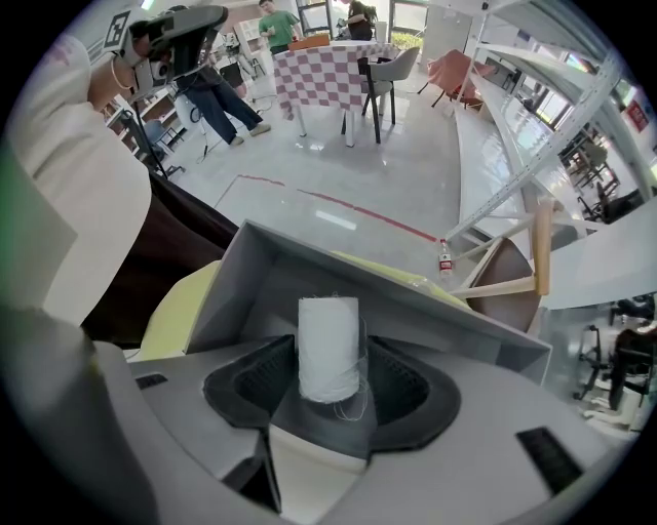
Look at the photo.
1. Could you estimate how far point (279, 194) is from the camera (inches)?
43.0 inches
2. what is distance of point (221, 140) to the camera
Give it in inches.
59.3 inches
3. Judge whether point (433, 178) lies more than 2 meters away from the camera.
No
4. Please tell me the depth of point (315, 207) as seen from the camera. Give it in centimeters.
102.5 centimeters
